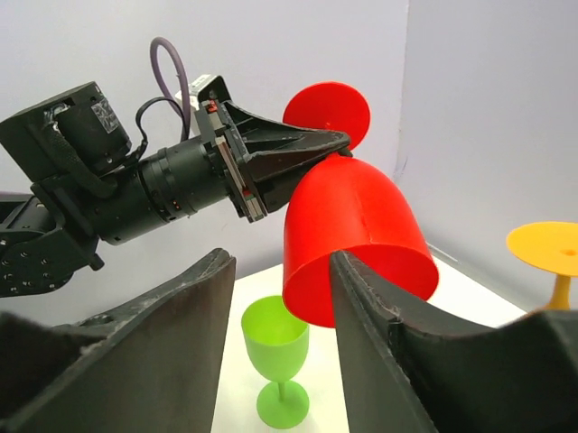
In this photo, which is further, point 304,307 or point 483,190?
point 483,190

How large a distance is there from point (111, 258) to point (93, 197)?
433 millimetres

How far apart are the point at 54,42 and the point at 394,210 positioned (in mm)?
526

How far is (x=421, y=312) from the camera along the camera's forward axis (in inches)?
3.20

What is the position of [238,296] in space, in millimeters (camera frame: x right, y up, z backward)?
(-96, -166, -710)

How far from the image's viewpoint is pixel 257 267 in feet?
2.669

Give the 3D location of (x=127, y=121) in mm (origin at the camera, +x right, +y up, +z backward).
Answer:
(-252, 147, -559)

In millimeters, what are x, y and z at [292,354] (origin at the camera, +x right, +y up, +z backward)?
(6, -164, -412)

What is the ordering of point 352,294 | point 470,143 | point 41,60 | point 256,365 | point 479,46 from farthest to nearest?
point 470,143 → point 479,46 → point 41,60 → point 256,365 → point 352,294

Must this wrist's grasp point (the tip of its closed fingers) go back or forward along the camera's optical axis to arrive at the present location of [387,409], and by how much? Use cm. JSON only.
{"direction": "back", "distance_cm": 7.9}

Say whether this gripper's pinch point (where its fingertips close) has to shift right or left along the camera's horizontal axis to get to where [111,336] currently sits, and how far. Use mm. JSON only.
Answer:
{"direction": "left", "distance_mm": 26}

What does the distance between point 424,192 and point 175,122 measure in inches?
22.40

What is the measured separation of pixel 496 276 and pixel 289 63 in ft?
1.927

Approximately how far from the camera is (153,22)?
1.705 ft

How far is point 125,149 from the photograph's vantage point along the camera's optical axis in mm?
267

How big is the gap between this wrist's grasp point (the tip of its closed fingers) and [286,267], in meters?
0.041

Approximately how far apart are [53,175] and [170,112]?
0.368 m

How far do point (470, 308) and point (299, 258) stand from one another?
23.49 inches

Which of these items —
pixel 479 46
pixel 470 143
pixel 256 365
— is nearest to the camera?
pixel 256 365

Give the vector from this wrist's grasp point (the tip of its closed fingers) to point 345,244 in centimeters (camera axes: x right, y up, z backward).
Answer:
(3.0, 0.4, -1.8)

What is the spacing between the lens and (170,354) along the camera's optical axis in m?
0.070

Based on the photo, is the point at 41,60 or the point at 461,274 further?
the point at 461,274

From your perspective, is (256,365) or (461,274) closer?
(256,365)

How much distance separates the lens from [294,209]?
0.704 ft

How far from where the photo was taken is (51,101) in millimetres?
227

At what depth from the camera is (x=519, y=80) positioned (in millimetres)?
569

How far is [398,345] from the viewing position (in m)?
0.062
